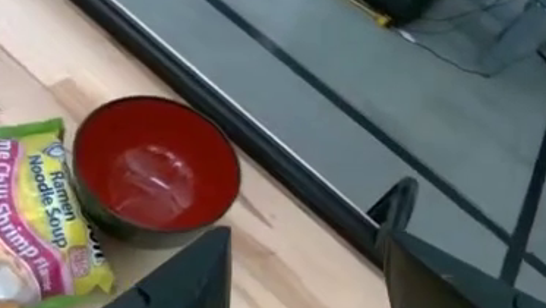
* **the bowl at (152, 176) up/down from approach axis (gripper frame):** Down by 7.3 cm.
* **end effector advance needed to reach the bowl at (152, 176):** 22.9 cm.
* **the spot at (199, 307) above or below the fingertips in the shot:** Below.
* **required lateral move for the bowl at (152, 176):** Left.
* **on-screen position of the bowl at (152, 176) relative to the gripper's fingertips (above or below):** Above.
